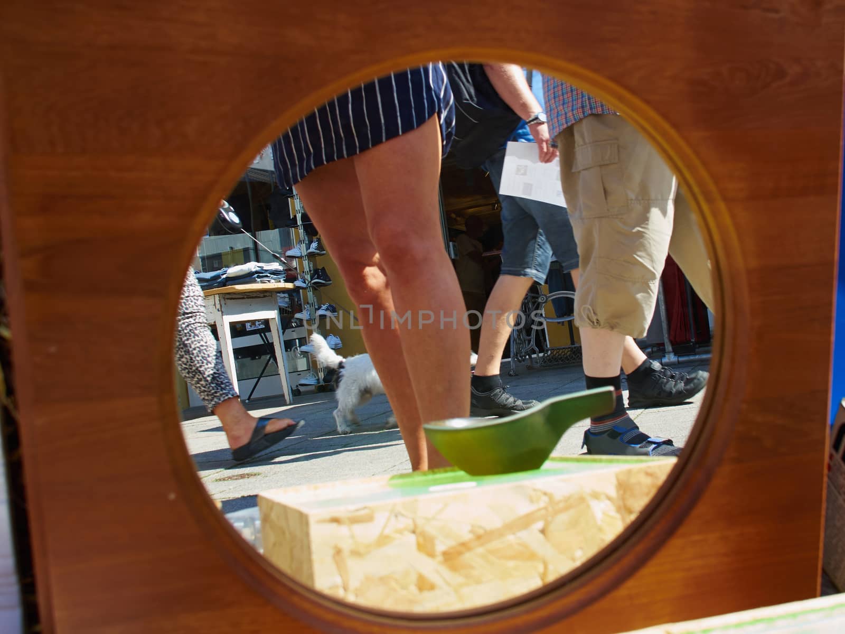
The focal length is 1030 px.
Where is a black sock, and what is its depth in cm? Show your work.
Pixel: (618, 410)
Endpoints: (604, 376), (612, 427)
Size in the image = √((612 - 604)² + (427 - 376)²) = 52 px
Real size ≈ 12.0 cm
Distance = focal length × real size / size in the image = 1030 × 12.0 / 52 = 237.7 cm
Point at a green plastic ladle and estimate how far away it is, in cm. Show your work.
Pixel: (515, 433)
Endpoints: (443, 455), (613, 404)
Size in the image = √((613 - 443)² + (455 - 404)²) = 177 px
Real size ≈ 28.4 cm
Distance = focal length × real size / size in the image = 1030 × 28.4 / 177 = 165.3 cm
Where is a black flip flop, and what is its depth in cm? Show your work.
Pixel: (263, 439)
Endpoints: (232, 457), (303, 420)
Size in the image = √((303 - 232)² + (457 - 420)²) = 80 px
Real size ≈ 21.5 cm
Distance = focal length × real size / size in the image = 1030 × 21.5 / 80 = 276.8 cm
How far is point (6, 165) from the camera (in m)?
1.250
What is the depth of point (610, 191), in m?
2.316
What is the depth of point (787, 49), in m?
1.408
